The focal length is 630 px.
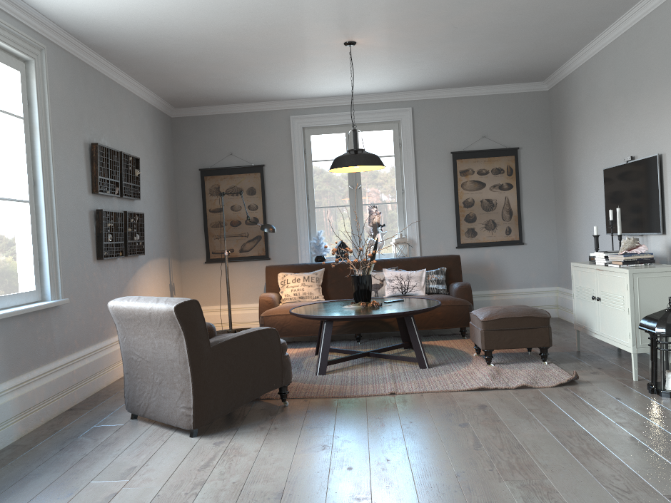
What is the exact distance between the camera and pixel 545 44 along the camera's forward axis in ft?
19.1

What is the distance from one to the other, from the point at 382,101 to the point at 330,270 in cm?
214

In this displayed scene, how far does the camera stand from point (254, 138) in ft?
24.8

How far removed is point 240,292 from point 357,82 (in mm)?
2810

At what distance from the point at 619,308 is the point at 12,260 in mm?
21763

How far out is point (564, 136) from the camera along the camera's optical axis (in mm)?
6949

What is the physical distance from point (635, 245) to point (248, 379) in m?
2.94

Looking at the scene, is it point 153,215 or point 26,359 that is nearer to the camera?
point 26,359

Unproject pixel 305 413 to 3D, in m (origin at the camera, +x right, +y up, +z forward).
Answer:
(-0.19, -1.02, 3.98)

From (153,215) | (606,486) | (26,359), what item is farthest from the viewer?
(153,215)

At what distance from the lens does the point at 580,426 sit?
3.42 meters

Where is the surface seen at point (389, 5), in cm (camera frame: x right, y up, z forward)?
(39, 177, 457)

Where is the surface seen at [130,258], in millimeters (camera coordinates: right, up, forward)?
(-1932, -67, 5927)

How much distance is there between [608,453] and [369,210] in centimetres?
487

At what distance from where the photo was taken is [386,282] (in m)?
6.67

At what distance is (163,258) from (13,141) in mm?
2791

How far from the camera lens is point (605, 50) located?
573 centimetres

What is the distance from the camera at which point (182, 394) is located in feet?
11.9

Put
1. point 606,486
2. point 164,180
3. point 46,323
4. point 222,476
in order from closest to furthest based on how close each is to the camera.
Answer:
point 606,486 → point 222,476 → point 46,323 → point 164,180

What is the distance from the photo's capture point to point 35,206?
4.32m

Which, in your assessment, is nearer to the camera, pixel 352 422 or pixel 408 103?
pixel 352 422

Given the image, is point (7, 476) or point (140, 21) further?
point (140, 21)

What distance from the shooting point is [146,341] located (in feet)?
12.5
